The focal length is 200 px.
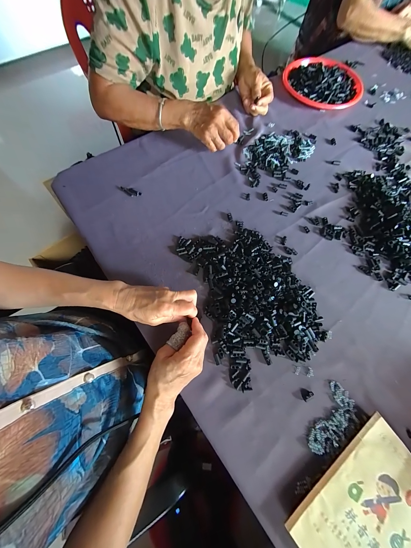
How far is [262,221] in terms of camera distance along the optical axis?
0.446 m

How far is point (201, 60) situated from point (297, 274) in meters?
0.558

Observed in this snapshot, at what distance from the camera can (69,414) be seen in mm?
217

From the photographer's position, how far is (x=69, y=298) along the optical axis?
301 millimetres

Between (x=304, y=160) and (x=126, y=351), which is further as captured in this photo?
(x=304, y=160)

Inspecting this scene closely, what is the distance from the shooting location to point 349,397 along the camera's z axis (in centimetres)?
33.7

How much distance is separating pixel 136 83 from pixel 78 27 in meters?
0.406

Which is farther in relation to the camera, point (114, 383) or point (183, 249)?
point (183, 249)

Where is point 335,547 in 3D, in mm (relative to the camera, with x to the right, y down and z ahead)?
(170, 360, 267)

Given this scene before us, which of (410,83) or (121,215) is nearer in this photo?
(121,215)

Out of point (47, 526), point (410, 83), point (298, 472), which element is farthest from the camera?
point (410, 83)

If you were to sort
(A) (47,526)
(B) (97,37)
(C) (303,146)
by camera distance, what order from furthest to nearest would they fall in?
1. (C) (303,146)
2. (B) (97,37)
3. (A) (47,526)

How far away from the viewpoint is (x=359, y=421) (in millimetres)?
323

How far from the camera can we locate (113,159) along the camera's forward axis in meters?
0.495

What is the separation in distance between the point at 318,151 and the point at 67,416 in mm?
721

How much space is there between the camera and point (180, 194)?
459 mm

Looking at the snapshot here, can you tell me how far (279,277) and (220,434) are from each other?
27.7cm

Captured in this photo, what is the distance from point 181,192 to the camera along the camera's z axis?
462mm

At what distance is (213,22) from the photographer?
453mm

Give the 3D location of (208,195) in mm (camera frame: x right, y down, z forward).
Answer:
(6, -179, 465)

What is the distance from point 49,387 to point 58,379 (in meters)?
0.015

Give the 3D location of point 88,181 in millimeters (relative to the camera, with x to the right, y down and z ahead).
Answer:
(-277, -218, 480)

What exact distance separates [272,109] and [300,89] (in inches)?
3.88
